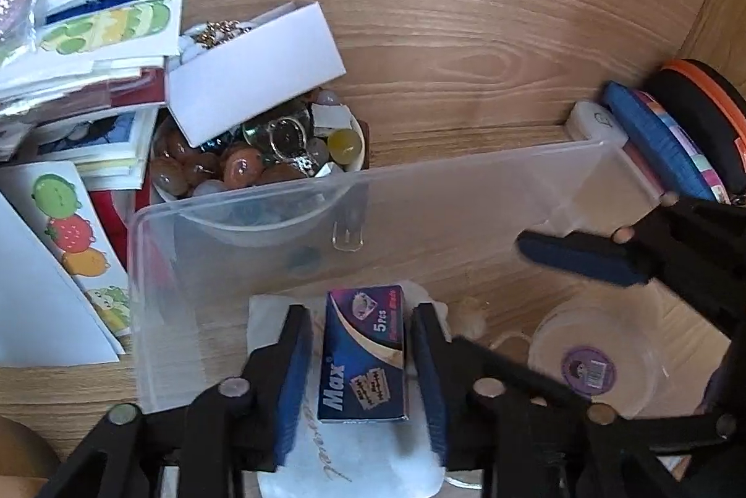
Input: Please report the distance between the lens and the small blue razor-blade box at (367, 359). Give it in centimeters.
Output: ~11.3 centimetres.
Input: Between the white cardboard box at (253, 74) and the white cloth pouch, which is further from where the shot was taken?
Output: The white cardboard box.
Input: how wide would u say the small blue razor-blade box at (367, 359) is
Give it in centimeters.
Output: ~2.6 centimetres.
